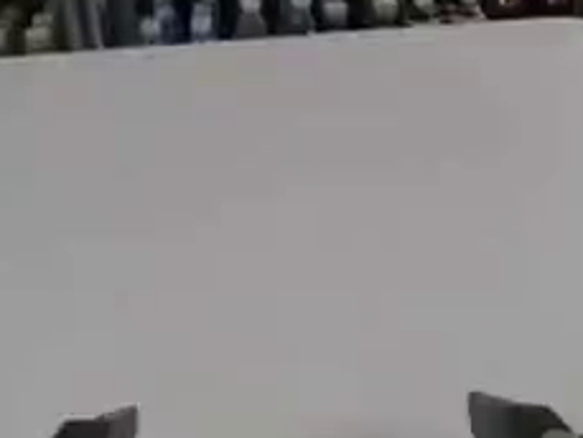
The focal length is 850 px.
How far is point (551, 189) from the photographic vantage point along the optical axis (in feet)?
1.457

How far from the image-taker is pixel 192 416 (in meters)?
0.314

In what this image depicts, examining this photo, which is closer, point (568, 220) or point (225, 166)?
point (568, 220)

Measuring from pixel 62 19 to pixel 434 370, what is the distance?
1089mm

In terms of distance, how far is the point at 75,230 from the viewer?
433 mm

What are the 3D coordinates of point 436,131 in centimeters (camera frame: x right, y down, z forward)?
(8.7, -5.2, 50.9)

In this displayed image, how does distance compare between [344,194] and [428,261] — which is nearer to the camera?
[428,261]

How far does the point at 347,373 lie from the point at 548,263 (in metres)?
0.118

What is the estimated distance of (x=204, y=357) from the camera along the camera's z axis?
343mm

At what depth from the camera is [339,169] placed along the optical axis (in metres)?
0.474

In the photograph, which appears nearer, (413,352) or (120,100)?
(413,352)

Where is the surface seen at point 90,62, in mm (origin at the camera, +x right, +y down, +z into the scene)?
(-150, -116, 632)

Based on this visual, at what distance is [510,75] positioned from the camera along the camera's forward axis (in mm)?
576

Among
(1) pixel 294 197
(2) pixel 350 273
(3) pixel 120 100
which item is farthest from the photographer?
(3) pixel 120 100

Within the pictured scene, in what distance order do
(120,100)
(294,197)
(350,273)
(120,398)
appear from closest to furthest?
(120,398) < (350,273) < (294,197) < (120,100)

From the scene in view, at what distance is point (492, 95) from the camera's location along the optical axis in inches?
21.61

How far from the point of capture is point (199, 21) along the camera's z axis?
1388 millimetres

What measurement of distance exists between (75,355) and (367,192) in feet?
0.590

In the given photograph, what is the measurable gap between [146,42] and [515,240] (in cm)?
107.9

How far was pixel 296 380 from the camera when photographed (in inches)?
12.94

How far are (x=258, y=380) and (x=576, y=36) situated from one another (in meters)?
0.426

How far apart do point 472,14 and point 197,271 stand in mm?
1120

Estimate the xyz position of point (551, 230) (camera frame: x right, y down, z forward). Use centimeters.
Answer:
(12.7, 0.6, 41.3)
